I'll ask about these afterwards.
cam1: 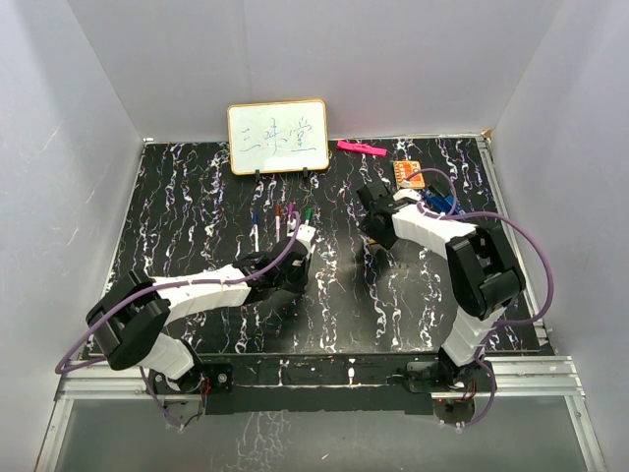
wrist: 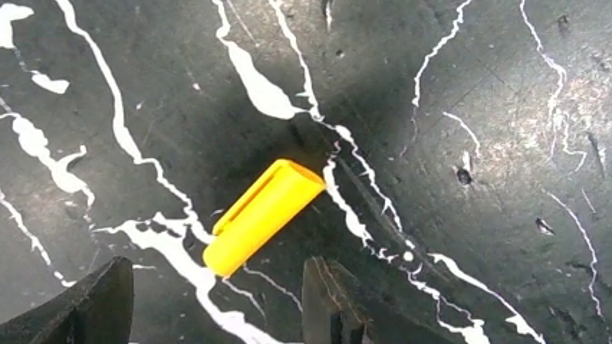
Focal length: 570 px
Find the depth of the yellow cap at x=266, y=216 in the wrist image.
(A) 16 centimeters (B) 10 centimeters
A

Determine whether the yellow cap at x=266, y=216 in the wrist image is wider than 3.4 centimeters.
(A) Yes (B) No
B

